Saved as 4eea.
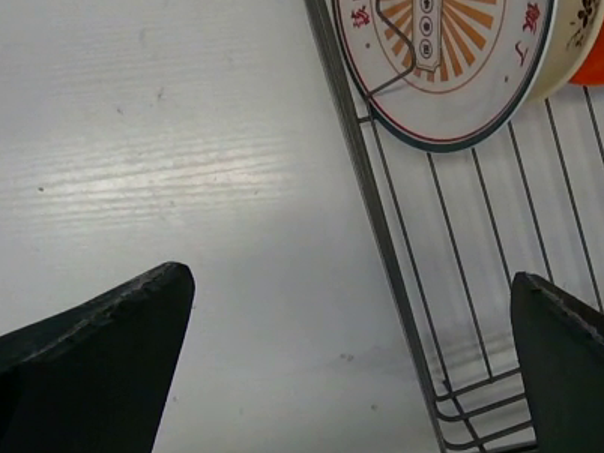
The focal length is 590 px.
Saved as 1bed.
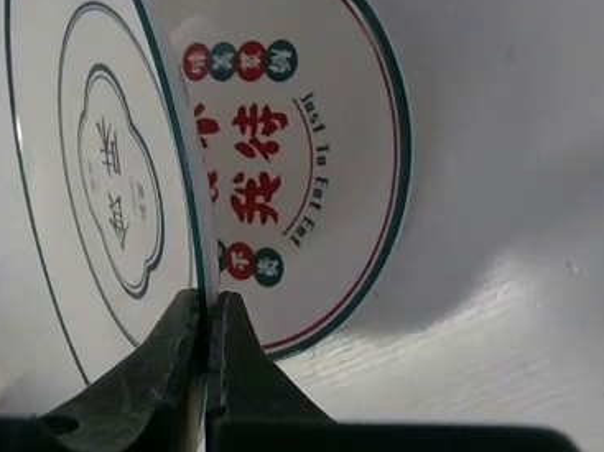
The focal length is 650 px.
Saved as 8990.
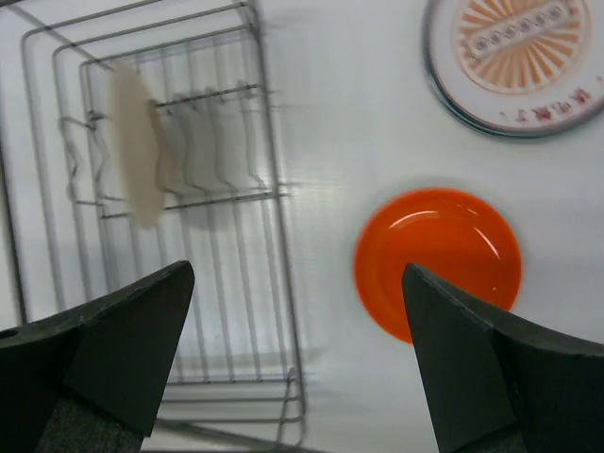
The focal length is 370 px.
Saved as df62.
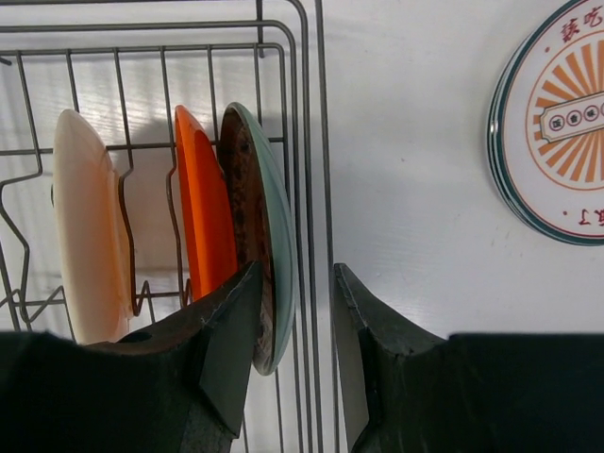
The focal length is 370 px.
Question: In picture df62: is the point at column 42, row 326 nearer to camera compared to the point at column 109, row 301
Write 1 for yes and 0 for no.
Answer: 0

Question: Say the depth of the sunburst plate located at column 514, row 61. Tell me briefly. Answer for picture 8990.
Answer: Looks like 0.325 meters.

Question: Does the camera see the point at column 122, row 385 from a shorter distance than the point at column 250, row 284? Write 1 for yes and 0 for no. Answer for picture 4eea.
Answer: 1

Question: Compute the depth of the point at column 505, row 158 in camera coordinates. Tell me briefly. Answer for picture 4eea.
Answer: I'd estimate 0.397 meters.

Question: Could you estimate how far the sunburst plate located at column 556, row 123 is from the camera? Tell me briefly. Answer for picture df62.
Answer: I'd estimate 0.265 meters.

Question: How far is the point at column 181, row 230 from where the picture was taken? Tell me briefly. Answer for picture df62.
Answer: Roughly 0.281 meters from the viewpoint.

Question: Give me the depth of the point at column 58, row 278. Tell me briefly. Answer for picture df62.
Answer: Close to 0.286 meters.

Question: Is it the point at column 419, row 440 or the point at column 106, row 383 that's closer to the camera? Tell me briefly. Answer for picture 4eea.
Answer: The point at column 106, row 383 sits closer.

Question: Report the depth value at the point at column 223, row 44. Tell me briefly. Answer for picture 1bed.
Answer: 0.263 meters from the camera.

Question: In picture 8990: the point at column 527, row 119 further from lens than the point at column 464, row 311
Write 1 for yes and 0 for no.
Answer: 1

